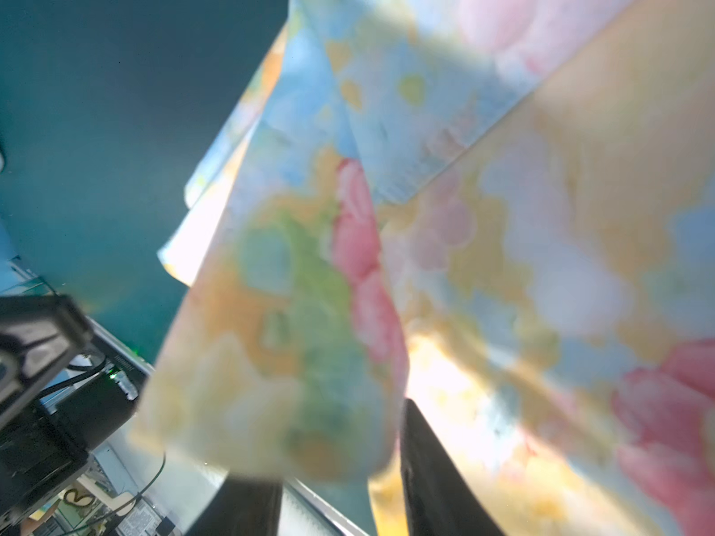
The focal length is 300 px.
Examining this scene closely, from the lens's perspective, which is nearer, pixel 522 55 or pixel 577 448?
pixel 522 55

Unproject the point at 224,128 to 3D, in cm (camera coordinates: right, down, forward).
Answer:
(-6.1, -6.0, 13.1)

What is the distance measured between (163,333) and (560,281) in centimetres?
29.3

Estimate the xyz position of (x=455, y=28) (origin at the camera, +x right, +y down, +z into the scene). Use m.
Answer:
(0.025, -0.057, 0.077)

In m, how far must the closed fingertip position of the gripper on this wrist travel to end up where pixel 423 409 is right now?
0.052

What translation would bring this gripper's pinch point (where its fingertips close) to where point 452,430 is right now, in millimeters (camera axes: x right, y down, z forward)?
(46, 14, 32)

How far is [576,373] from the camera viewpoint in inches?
4.02

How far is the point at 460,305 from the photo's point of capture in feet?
0.385

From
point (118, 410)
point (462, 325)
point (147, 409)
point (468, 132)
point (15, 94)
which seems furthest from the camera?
point (118, 410)

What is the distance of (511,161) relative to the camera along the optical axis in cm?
8.9

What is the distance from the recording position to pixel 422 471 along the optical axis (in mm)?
76

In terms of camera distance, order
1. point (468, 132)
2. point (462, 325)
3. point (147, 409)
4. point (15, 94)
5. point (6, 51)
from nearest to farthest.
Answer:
point (147, 409)
point (468, 132)
point (462, 325)
point (6, 51)
point (15, 94)

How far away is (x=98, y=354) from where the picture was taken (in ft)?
1.148

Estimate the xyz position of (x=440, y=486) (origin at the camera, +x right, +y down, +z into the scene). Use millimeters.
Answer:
(18, 45, 70)

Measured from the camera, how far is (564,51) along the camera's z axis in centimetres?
7.0

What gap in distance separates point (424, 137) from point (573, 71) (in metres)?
0.037

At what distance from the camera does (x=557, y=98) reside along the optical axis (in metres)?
0.074

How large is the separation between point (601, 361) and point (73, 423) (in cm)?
44.2

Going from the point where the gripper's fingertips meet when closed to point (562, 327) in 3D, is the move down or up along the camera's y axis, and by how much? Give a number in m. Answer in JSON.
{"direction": "up", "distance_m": 0.030}

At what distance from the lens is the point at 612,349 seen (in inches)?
3.76

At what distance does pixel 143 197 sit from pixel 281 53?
142 mm

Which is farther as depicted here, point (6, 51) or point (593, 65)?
point (6, 51)

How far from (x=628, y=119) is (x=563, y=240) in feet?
0.098

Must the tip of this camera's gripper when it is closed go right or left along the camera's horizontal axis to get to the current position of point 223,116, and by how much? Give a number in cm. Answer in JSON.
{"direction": "left", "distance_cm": 5.3}

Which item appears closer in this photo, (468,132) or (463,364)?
(468,132)

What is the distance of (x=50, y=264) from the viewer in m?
0.344
